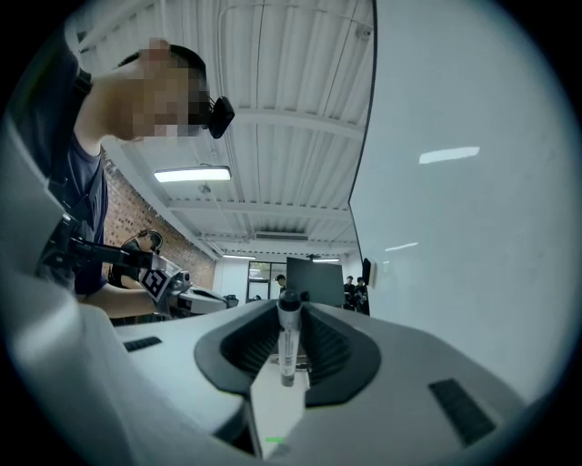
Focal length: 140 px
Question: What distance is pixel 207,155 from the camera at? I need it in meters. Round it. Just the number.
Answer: 1.72

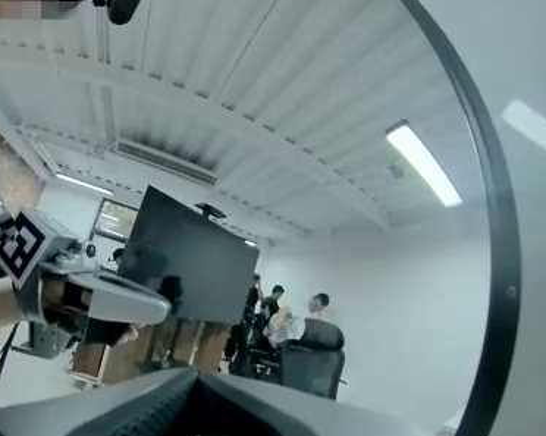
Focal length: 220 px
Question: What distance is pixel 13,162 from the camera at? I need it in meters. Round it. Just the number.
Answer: 2.07

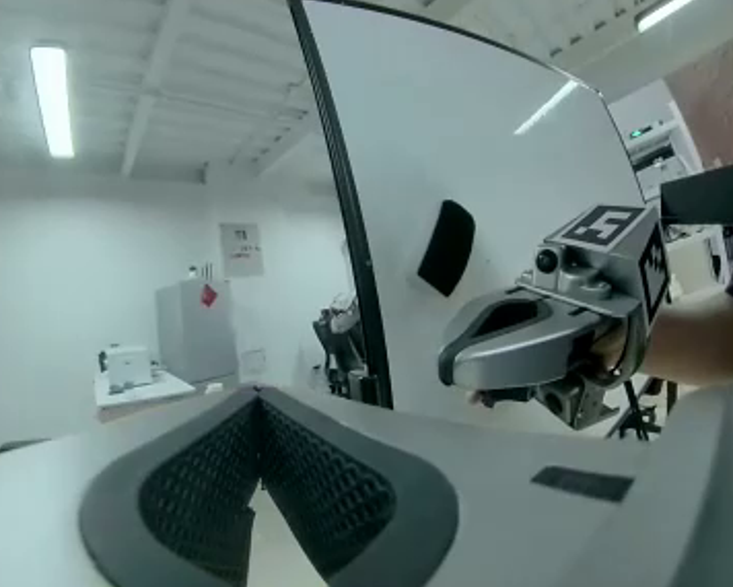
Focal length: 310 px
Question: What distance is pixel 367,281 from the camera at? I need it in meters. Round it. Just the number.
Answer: 0.36

